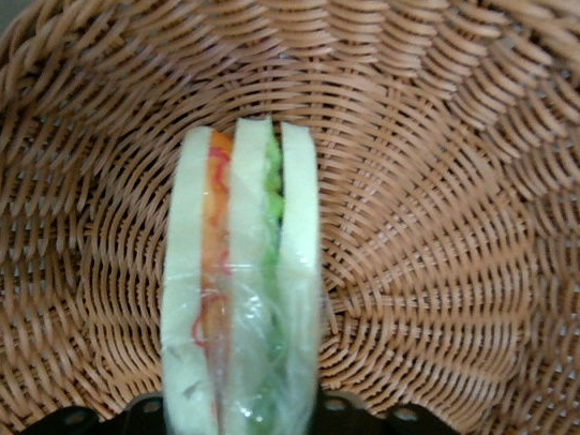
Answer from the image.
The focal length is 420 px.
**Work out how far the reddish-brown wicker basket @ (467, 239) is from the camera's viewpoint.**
17.9 cm from the camera.

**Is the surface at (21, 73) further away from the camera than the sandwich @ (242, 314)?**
Yes

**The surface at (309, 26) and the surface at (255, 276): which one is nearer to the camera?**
The surface at (255, 276) is nearer the lens.

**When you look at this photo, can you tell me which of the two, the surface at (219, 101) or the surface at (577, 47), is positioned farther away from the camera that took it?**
The surface at (219, 101), it's more distant.

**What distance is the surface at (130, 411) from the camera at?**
About 10.9 cm.

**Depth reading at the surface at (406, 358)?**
19.2 cm or so.

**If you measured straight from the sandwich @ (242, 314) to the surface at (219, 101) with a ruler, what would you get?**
Roughly 10.3 cm.

